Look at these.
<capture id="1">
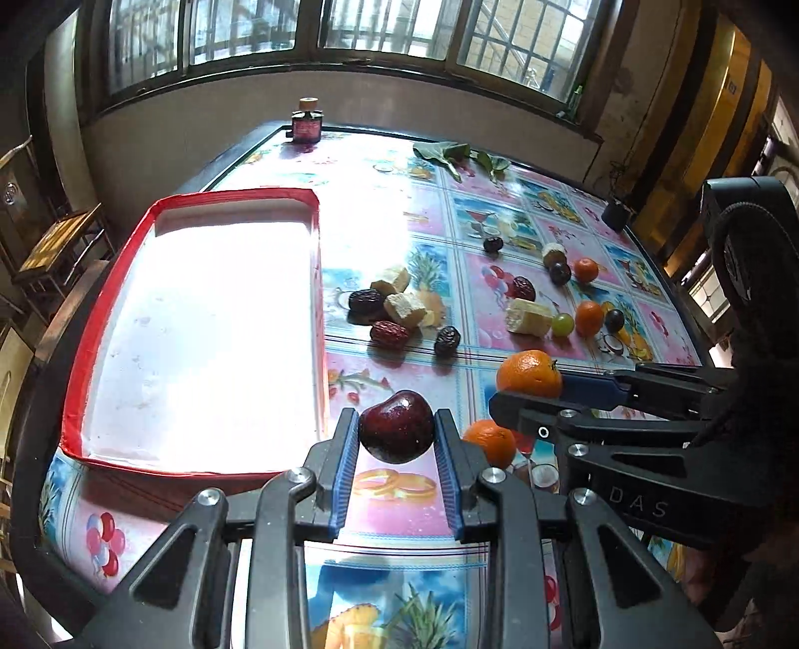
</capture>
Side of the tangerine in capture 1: right.
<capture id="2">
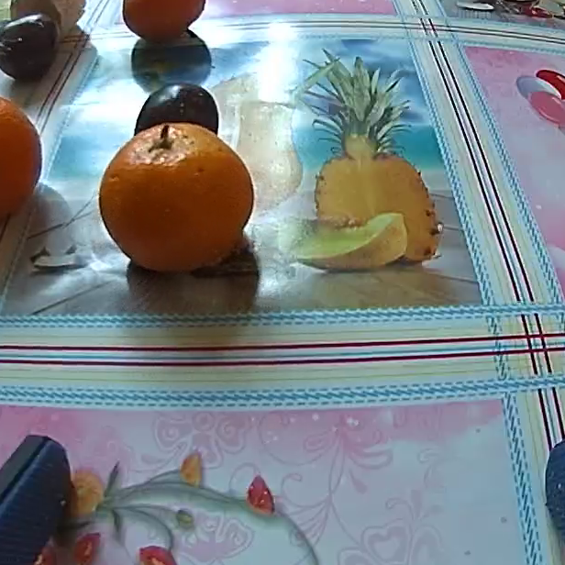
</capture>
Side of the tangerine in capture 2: left.
